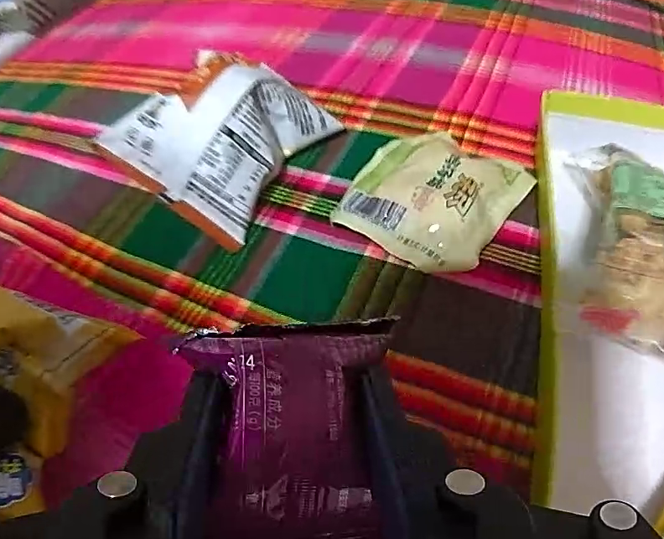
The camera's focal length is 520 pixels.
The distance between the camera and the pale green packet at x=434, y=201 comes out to 0.194 m.
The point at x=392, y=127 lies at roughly 0.258 m from the camera.
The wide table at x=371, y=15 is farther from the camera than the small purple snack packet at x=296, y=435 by 0.242 m.
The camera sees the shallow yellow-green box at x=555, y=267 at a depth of 0.152 m.
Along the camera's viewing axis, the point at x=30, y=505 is 0.126 m out.
